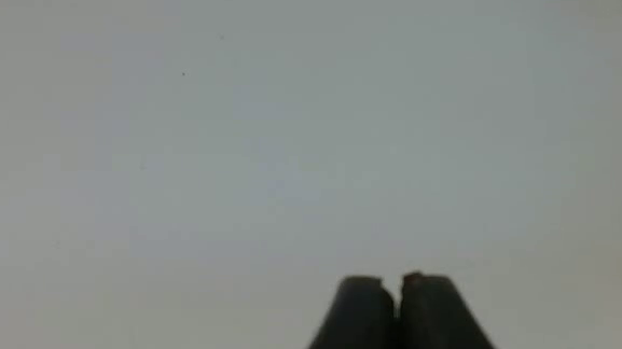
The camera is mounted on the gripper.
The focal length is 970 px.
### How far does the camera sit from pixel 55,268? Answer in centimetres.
Depth: 33.6 centimetres.

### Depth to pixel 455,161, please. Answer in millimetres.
346 millimetres from the camera.

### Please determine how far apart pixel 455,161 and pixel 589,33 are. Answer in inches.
The distance is about 3.5 inches.

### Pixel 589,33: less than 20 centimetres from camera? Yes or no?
no

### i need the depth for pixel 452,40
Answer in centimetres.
Pixel 452,40 sits about 39.3 centimetres away.

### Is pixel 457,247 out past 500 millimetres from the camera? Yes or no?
no

